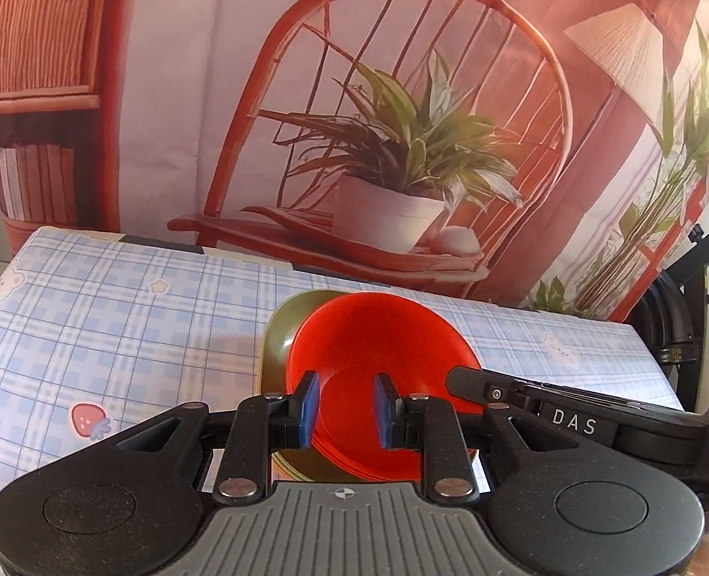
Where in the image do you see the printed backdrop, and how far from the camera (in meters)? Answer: (352,108), 0.318 m
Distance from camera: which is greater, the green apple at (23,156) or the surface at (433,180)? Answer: Green apple not visible.
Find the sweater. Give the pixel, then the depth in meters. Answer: Sweater not found.
